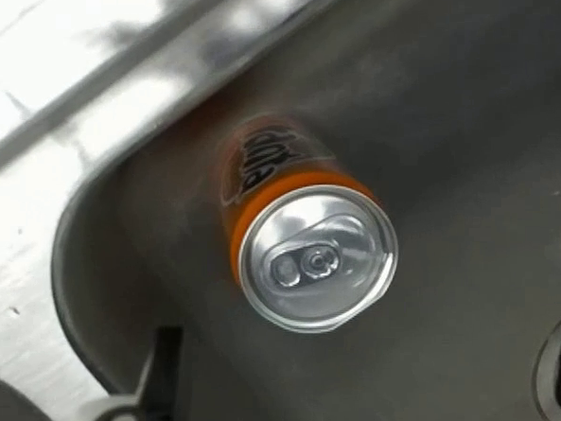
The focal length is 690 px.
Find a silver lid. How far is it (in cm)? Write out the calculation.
Location: (319, 244)
Edge pixels: (252, 304), (381, 209)
Apparent size = √((381 - 252)² + (304 - 209)²) = 160 px
True size ≈ 5.3 cm
Depth = focal length · true size / apparent size = 690 · 5.3 / 160 = 22.9 cm
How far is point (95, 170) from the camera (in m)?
0.19
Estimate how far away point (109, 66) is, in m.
0.18
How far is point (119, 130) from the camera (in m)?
0.19
